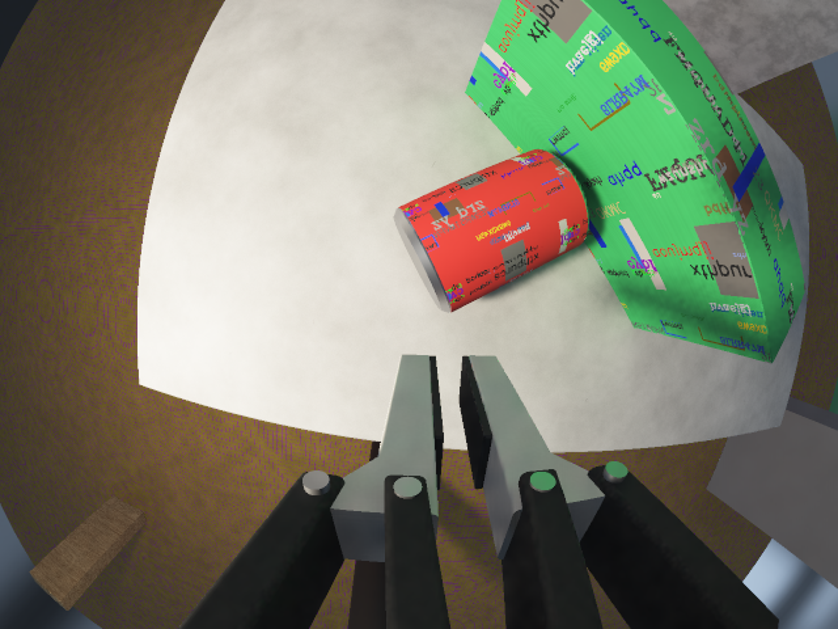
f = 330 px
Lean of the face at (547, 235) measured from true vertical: 60°
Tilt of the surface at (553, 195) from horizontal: 2°
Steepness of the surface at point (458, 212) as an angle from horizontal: 23°
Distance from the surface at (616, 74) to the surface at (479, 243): 11.5 cm
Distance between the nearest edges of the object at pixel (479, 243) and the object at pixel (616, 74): 1.1 cm
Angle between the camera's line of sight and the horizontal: 83°
